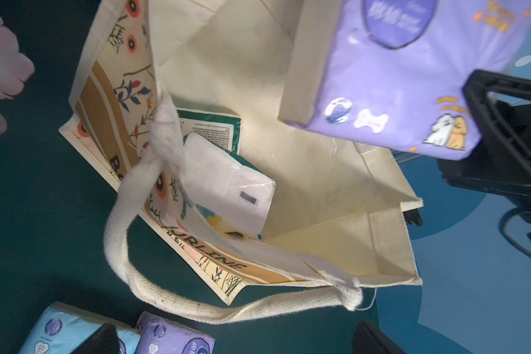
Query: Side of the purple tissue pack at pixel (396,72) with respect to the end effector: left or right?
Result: right
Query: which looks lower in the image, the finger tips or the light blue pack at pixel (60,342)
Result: In the image, the light blue pack at pixel (60,342) appears lower than the finger tips.
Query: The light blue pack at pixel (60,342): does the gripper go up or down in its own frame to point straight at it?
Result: In the gripper frame, the vertical direction toward the light blue pack at pixel (60,342) is down.
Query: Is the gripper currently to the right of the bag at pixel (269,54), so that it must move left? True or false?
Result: False.
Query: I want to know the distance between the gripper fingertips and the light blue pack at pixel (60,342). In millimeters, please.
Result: Approximately 240 mm.
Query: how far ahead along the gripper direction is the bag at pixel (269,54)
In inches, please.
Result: Around 8.8 in to go.
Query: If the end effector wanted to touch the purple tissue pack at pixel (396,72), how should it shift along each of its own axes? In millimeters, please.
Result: Move 84 mm right, 80 mm up and 75 mm forward.
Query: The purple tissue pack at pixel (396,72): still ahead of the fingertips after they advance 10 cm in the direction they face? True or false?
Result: False.
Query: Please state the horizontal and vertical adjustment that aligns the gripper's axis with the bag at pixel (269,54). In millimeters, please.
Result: The in-plane displacement from the gripper axis to the bag at pixel (269,54) amounts to 34 mm right and 88 mm up.
